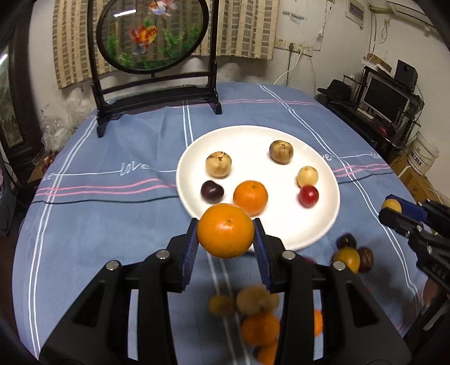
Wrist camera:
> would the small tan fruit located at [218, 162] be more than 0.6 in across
yes
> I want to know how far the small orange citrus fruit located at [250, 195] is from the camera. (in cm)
20.9 cm or so.
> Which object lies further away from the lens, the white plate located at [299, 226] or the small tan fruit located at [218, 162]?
My answer is the small tan fruit.
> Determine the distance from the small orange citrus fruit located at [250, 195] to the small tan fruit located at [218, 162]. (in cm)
About 7.7 cm apart.
